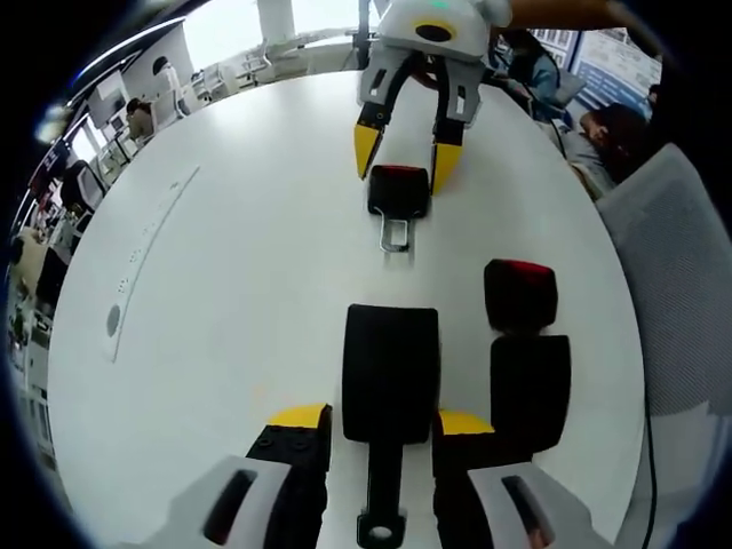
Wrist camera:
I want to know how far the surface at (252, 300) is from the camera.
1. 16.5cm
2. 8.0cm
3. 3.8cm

1. 16.5cm

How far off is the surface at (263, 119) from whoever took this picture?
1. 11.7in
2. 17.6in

1. 11.7in

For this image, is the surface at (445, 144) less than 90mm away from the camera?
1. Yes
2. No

2. No

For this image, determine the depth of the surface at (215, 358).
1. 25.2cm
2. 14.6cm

2. 14.6cm

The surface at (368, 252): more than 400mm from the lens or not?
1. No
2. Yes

1. No

